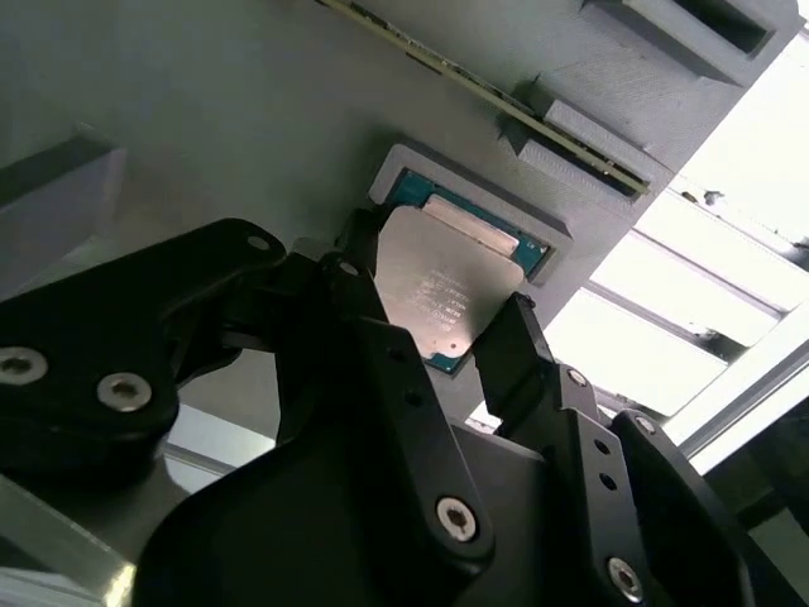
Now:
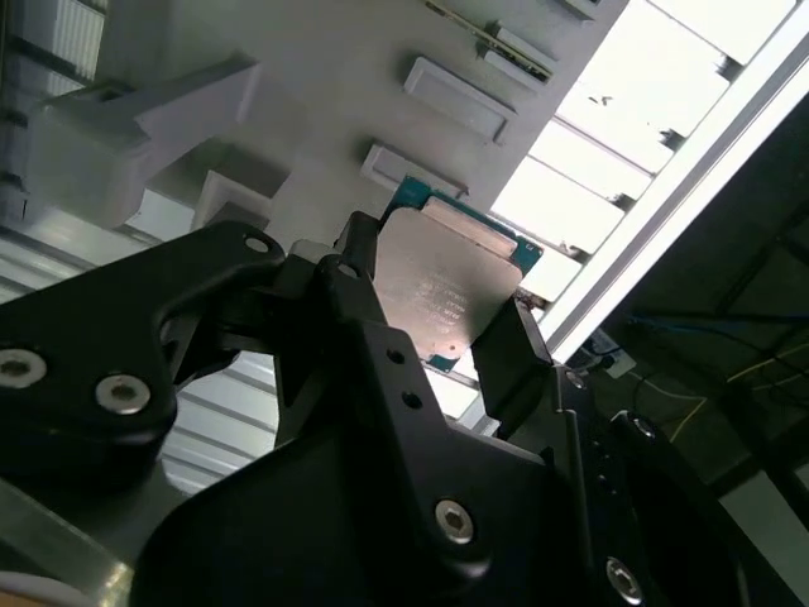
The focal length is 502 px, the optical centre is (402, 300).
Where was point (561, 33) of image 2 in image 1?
[655, 98]
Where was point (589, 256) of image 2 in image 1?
[665, 416]
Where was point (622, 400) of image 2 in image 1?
hidden
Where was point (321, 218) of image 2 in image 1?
[250, 373]
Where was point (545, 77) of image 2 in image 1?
[633, 189]
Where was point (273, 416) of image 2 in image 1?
hidden
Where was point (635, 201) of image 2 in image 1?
[745, 346]
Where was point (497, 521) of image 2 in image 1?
on the gripper
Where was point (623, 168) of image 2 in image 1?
[734, 303]
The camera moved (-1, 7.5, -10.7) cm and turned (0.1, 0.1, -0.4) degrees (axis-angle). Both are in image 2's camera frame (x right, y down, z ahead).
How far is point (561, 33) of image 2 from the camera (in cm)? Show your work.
In image 1: (655, 98)
Lens distortion: small
With the camera's turn undone = (655, 98) rotated by (-0.1, -0.1, 0.4) degrees = (655, 101)
Disparity in x = 655 - 561 = 94 px
Pixels from centre = 655 - 402 = 253 px
Depth = (focal length * move right - pixels from centre * move ahead) / disparity = (502 * (-1) - 253 * (-10.7)) / 94 = (-502 - (-2707.1)) / 94 = 2205.1 / 94 = 23.5 cm
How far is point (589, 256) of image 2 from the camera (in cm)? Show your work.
In image 1: (665, 416)
Lens distortion: small
With the camera's turn undone = (665, 416) rotated by (-0.1, -0.1, 0.4) degrees = (663, 419)
Disparity in y = 419 - 256 = 163 px
Pixels from centre = 419 - 300 = 119 px
Depth = (focal length * move down - pixels from centre * move ahead) / disparity = (502 * 7.5 - 119 * (-10.7)) / 163 = (3765 - (-1273.3)) / 163 = 5038.3 / 163 = 30.9 cm
